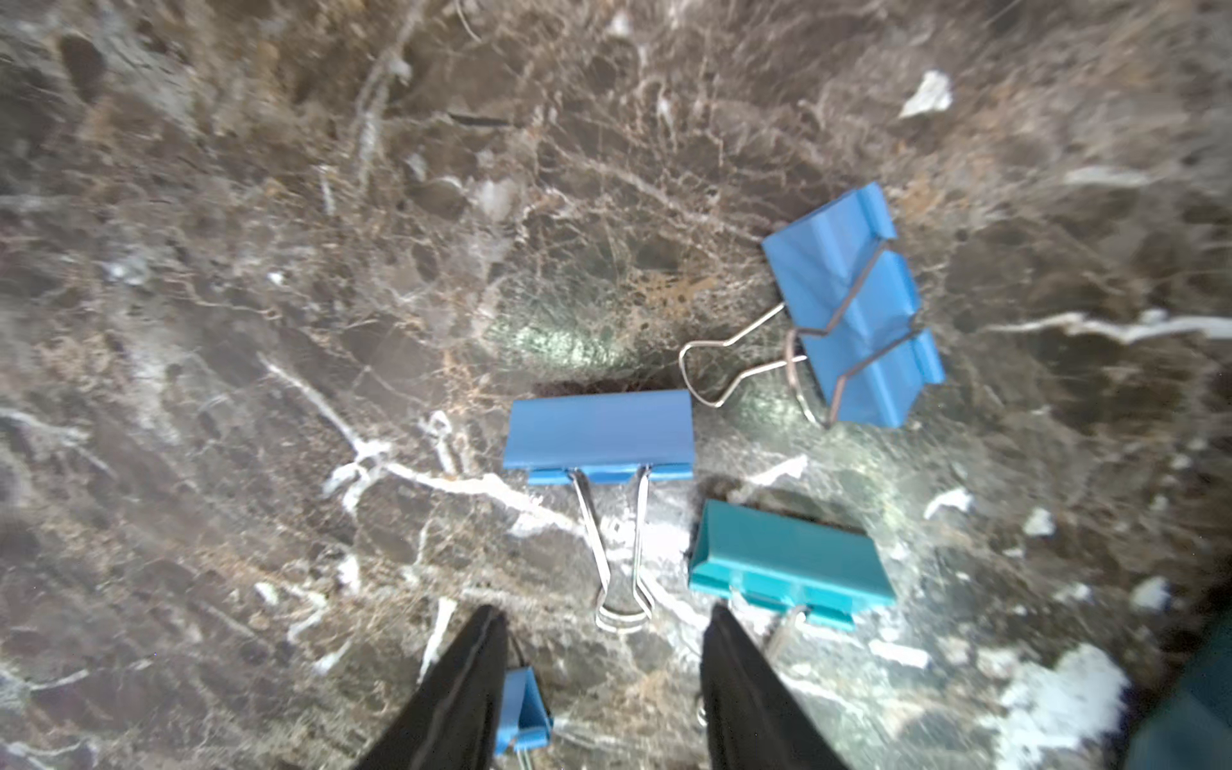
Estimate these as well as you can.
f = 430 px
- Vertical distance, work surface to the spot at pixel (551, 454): 2.2 centimeters.
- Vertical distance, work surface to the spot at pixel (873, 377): 1.8 centimeters.
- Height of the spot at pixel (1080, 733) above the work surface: 0.0 centimeters.
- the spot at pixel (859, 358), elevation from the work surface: 1.7 centimeters.
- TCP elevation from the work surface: 4.6 centimeters.
